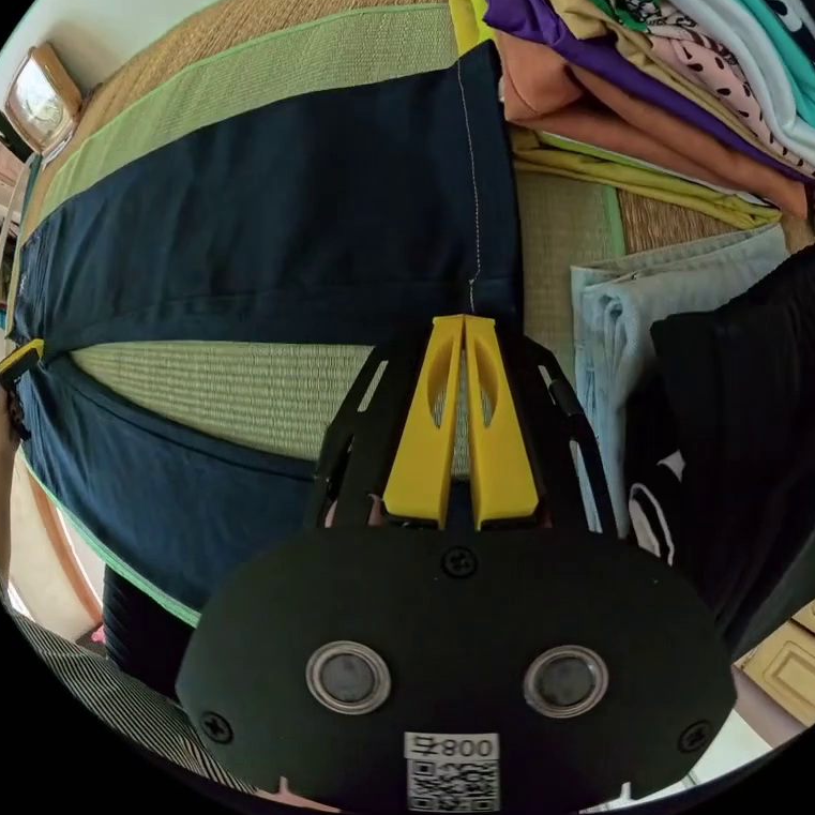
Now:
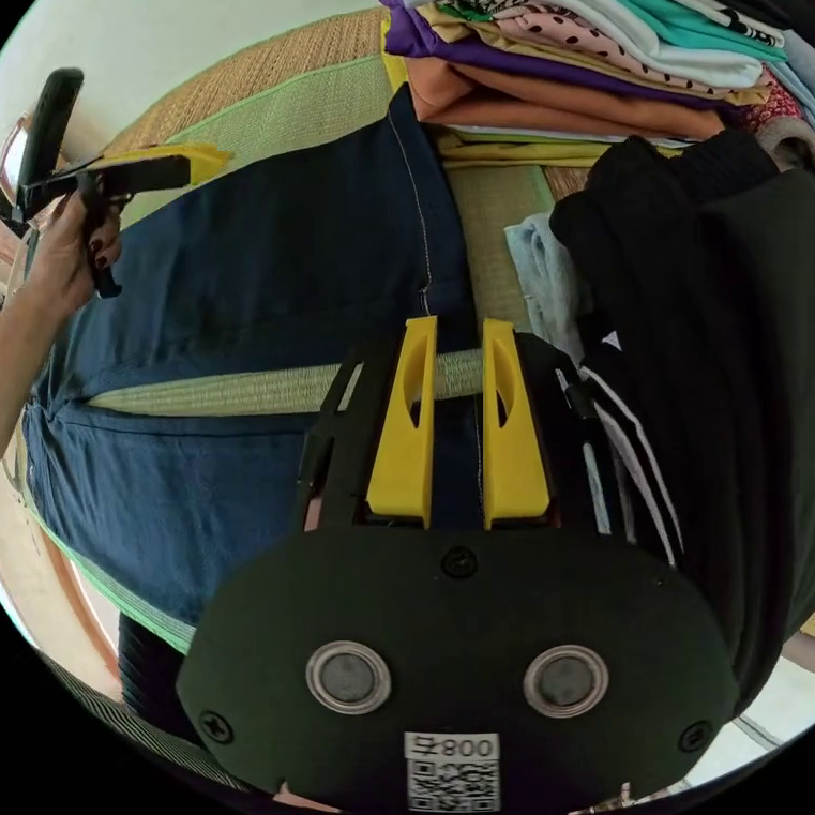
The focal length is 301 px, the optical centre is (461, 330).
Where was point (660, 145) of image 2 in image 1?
[742, 200]
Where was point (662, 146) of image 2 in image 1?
[744, 201]
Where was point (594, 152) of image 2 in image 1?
[675, 188]
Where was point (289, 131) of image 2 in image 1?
[328, 77]
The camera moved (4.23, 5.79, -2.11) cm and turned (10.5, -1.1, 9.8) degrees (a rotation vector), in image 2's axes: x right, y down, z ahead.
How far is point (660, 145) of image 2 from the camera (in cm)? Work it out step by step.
Match in image 1: (742, 200)
Lens distortion: too large to triangulate
Estimated depth ~ 23.4 cm
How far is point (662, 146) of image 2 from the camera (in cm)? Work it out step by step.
Match in image 1: (744, 201)
Lens distortion: too large to triangulate
Estimated depth ~ 23.6 cm
